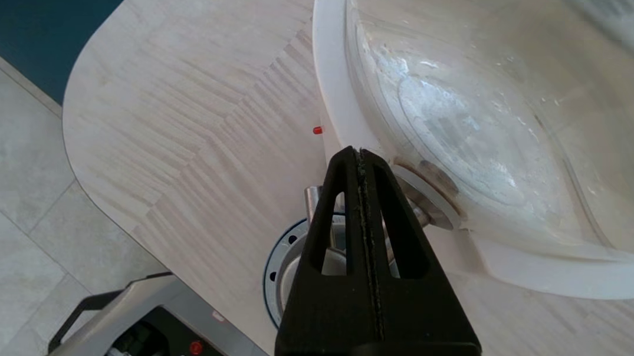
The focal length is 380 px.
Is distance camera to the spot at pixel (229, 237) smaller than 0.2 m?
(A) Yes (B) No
(B) No
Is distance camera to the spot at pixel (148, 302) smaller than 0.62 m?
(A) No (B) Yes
(A) No
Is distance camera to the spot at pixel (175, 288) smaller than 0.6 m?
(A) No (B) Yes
(A) No
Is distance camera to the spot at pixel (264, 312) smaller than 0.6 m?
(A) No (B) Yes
(B) Yes
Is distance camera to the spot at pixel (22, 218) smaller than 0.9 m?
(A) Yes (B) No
(B) No
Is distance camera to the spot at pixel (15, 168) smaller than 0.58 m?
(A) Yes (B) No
(B) No
